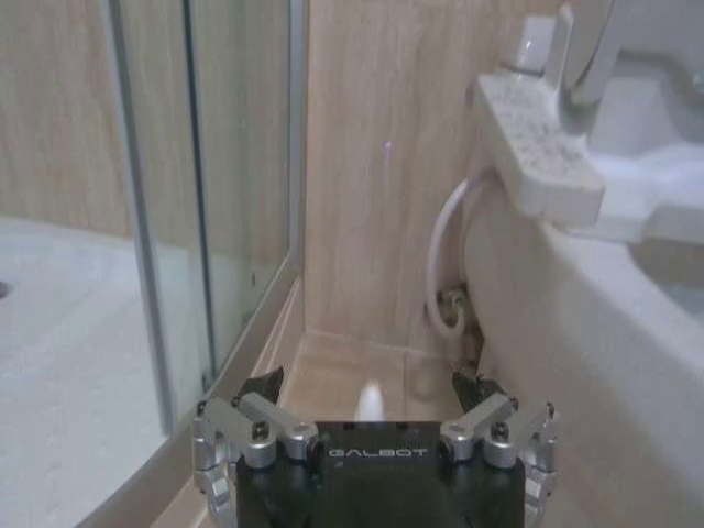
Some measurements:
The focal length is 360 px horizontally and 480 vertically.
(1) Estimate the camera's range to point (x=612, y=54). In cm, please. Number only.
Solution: 37.3
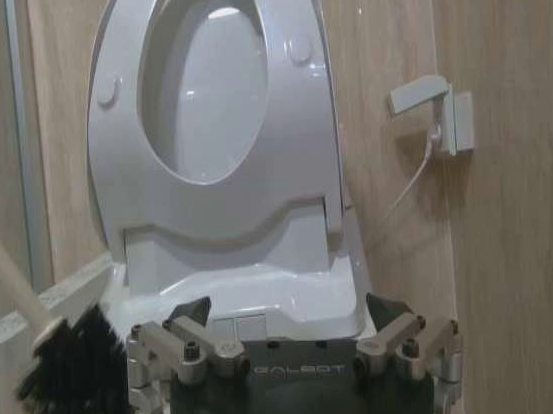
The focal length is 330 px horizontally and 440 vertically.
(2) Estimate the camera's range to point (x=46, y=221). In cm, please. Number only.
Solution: 87.5
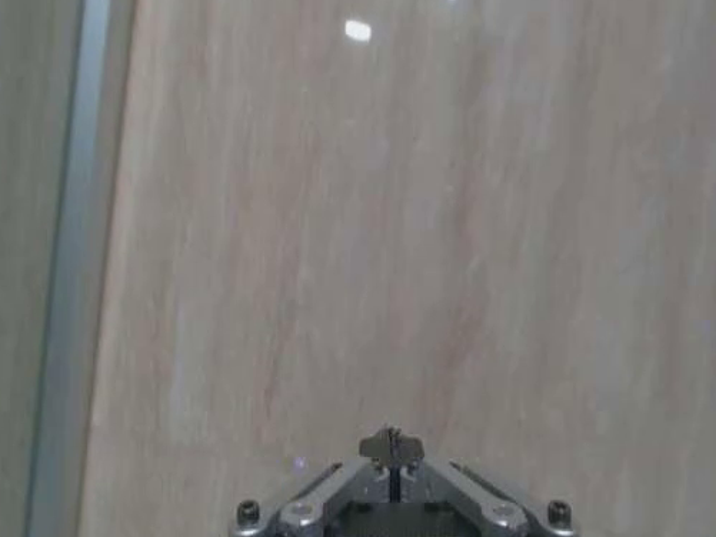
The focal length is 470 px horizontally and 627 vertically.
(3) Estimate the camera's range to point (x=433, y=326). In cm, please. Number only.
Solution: 49.3
